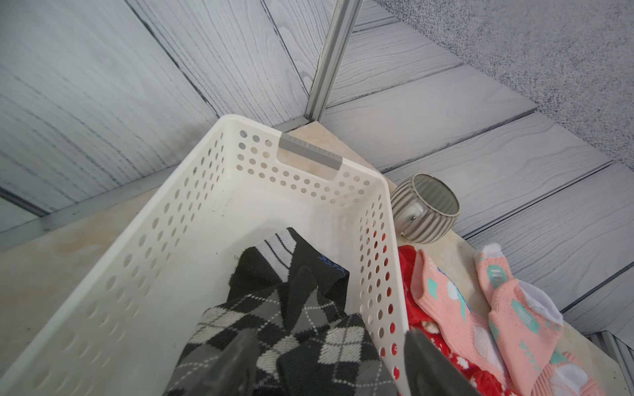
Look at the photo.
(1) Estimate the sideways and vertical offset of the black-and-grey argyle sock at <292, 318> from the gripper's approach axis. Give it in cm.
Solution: left: 2.6 cm, down: 6.3 cm
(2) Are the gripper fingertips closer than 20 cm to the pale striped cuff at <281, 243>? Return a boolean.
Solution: true
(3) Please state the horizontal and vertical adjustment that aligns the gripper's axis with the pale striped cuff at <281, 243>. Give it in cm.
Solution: left: 4.5 cm, down: 4.6 cm
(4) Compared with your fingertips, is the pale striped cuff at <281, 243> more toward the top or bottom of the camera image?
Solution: top
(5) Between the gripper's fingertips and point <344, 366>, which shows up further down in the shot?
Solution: point <344, 366>
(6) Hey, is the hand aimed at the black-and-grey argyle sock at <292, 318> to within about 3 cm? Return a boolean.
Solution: false
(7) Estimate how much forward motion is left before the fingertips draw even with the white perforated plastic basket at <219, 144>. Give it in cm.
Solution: 17.6 cm
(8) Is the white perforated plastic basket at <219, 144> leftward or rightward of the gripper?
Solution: left
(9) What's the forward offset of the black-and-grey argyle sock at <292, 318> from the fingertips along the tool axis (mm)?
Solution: 57 mm
